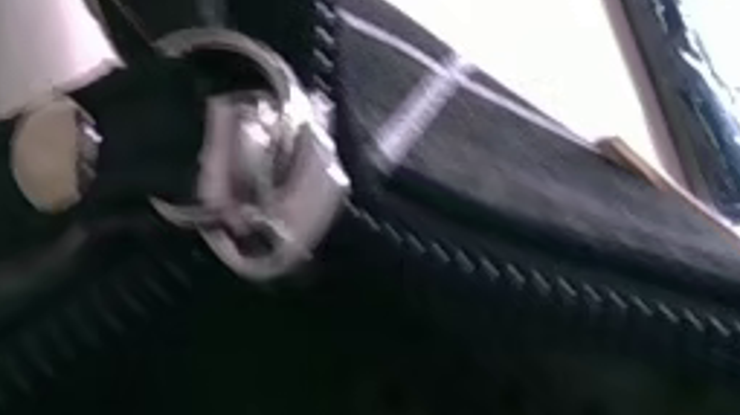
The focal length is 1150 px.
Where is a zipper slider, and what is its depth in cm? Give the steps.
Location: (271, 175)
Edge pixels: (249, 277), (253, 42)
Apparent size = sqrt((253 - 249)^2 + (277 - 42)^2) = 235 px
True size: about 1.5 cm
Distance = focal length * true size / apparent size = 1150 * 1.5 / 235 = 7.3 cm
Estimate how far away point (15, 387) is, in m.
0.070
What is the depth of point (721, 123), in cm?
44.4
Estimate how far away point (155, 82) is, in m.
0.074
